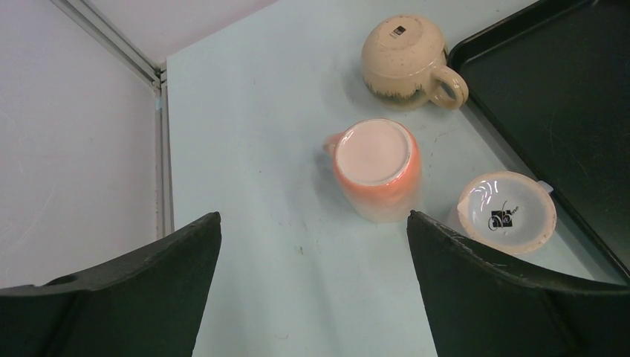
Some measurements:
> If only the mug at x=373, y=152 can be moved, which way, right or left, should it go in the camera image to line up with the gripper?
left
> Swiping the mug toward the gripper: right or left, from the camera's view?
left
